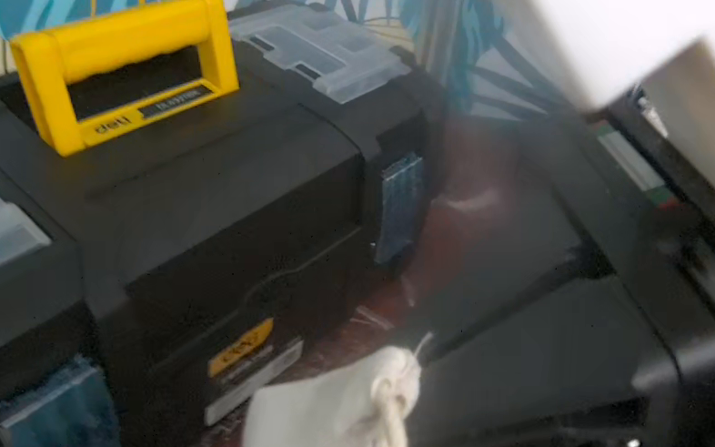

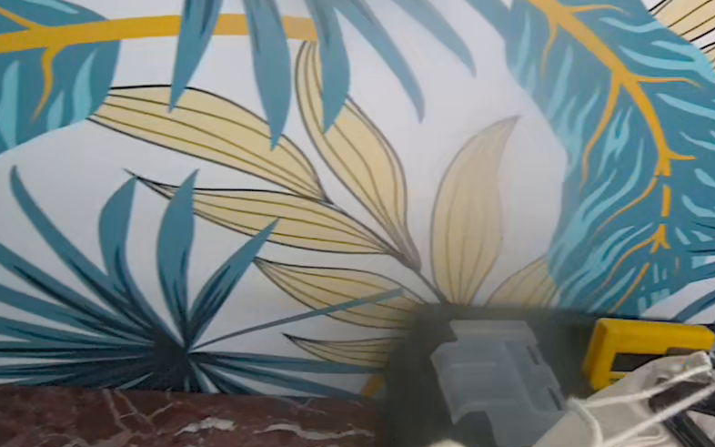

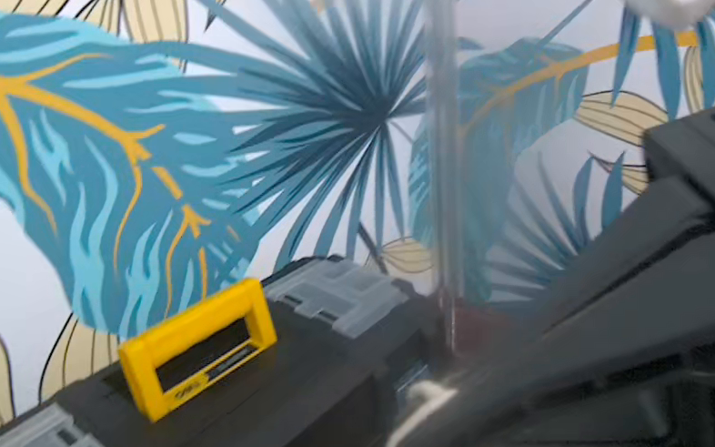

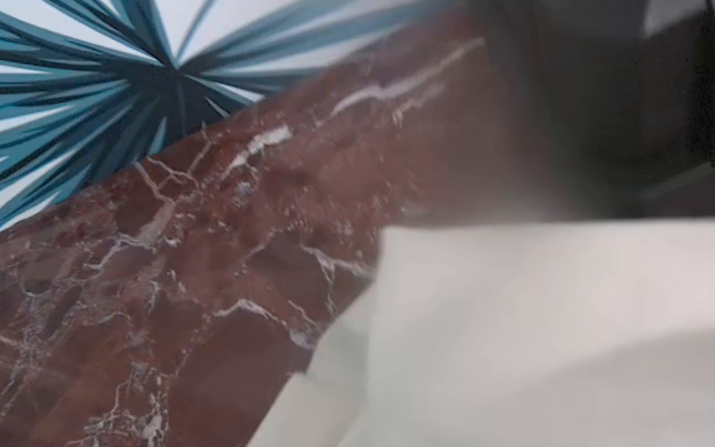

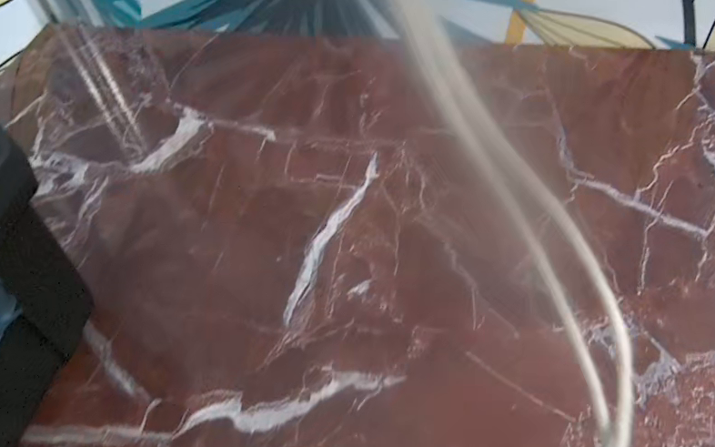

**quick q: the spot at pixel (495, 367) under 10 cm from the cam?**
no

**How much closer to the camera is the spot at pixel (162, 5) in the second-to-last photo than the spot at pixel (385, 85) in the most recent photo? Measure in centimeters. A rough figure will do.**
8 cm

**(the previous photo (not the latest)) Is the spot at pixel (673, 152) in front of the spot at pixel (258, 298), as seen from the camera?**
yes

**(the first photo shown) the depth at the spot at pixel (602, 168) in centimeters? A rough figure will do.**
roughly 13 cm

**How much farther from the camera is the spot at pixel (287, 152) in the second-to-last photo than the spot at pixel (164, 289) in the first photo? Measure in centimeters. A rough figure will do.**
10 cm

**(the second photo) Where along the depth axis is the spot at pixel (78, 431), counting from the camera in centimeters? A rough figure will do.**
roughly 58 cm

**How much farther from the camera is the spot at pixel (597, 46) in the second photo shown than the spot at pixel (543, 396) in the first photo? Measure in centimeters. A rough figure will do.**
43 cm

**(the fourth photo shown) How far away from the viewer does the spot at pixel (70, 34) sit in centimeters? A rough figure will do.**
roughly 39 cm

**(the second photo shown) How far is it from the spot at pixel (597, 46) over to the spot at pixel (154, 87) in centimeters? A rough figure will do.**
roughly 37 cm

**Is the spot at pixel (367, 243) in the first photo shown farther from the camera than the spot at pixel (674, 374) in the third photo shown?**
yes

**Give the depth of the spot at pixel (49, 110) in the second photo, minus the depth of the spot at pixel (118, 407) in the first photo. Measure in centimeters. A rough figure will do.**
16 cm

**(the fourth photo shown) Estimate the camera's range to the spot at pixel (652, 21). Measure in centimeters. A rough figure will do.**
roughly 14 cm

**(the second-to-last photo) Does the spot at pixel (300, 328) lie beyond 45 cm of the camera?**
no

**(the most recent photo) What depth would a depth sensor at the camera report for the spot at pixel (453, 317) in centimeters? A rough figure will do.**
roughly 33 cm

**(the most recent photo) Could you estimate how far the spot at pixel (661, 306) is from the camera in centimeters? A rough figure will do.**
roughly 31 cm

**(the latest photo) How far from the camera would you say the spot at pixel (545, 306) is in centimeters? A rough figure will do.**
roughly 32 cm

